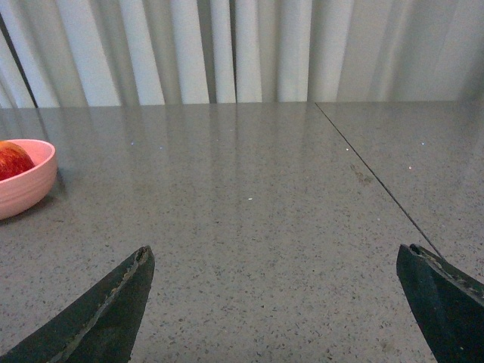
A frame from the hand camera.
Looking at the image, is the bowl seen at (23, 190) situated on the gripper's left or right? Left
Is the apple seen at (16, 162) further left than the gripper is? Yes
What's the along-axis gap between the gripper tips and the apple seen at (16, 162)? 21.6 centimetres
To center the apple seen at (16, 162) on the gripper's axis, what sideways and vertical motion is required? Left: 25.5 centimetres, down: 7.1 centimetres
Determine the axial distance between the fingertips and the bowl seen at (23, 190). 18.2 centimetres
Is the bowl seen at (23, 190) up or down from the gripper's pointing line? Down
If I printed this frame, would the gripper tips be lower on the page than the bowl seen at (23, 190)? Yes
